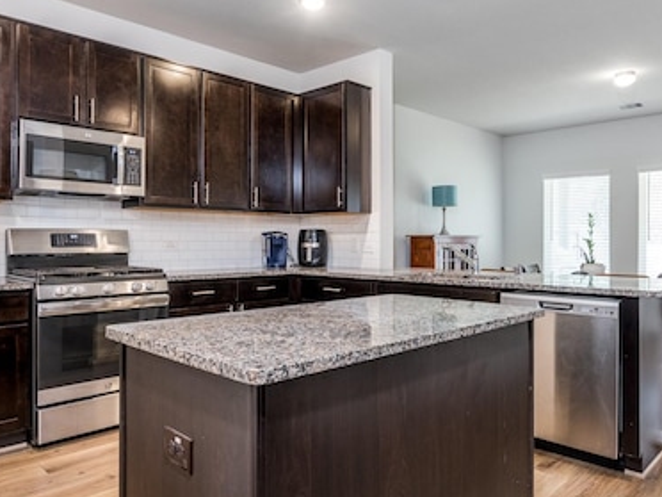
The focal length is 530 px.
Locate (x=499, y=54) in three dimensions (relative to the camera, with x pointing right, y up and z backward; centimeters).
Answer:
(139, 160, -436)

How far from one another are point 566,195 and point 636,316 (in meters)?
5.04

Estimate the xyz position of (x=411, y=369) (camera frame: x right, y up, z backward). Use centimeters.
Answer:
(22, -32, -143)

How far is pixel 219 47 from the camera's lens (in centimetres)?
420

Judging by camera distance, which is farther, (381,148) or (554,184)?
(554,184)

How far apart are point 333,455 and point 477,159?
6.61 meters

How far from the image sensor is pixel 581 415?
9.10ft

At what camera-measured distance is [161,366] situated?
133 cm

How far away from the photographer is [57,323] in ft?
9.52

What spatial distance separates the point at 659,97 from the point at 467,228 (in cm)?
260

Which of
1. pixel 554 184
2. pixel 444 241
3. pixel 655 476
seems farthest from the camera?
pixel 554 184

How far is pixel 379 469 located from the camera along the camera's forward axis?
1.34 meters

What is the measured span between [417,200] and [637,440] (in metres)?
4.04

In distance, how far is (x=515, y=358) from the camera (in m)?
1.83

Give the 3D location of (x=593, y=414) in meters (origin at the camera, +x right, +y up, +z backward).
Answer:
(1.33, -0.84, -2.72)

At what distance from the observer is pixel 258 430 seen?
1073 mm

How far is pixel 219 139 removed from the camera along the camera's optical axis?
3.93 m

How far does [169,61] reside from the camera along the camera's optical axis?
12.1 ft

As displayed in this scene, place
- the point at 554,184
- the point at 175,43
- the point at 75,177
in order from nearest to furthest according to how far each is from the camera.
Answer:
the point at 75,177
the point at 175,43
the point at 554,184

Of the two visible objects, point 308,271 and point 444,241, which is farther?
point 444,241

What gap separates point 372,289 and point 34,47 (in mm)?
2516

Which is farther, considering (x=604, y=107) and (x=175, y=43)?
(x=604, y=107)

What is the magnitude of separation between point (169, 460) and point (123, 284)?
2.04 m
